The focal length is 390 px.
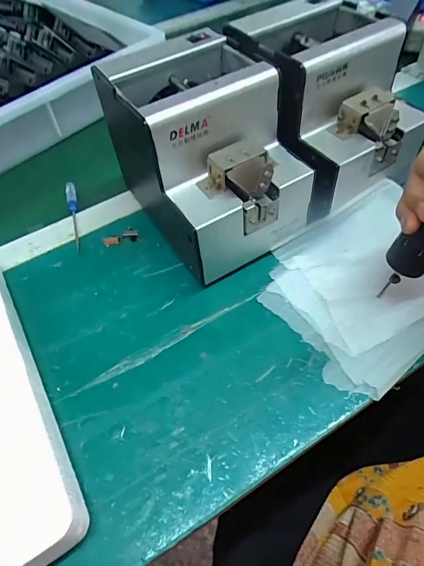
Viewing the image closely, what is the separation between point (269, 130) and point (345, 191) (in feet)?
0.321

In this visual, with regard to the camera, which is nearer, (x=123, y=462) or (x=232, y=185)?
(x=123, y=462)

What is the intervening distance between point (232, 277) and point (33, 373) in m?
0.194

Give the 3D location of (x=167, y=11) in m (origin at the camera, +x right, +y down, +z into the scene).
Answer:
(-0.106, -0.648, 0.925)

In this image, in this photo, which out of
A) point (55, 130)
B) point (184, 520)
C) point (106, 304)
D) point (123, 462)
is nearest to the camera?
point (184, 520)

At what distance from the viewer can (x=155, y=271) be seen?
389 mm

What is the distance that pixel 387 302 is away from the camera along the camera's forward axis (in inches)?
13.71

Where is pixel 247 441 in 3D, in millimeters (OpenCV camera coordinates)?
(27, 120, 292)

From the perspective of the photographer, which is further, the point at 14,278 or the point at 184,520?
the point at 14,278

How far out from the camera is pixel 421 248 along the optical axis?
0.296m

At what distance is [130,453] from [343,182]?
30.5cm

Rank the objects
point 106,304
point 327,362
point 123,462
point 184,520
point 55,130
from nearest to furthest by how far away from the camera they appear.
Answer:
point 184,520 → point 123,462 → point 327,362 → point 106,304 → point 55,130

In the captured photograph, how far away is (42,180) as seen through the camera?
62.1 cm

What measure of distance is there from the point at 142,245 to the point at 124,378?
147mm

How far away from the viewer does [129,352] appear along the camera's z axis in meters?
0.338

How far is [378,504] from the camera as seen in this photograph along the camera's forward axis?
31.1 centimetres

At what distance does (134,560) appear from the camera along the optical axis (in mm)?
250

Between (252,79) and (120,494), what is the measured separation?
33.8 cm

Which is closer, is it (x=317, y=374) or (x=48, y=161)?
(x=317, y=374)

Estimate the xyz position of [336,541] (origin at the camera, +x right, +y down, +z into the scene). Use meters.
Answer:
(0.101, 0.210, 0.315)

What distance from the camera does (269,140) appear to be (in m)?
0.359

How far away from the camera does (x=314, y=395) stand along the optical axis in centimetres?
30.7

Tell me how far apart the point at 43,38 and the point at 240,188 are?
0.425 metres
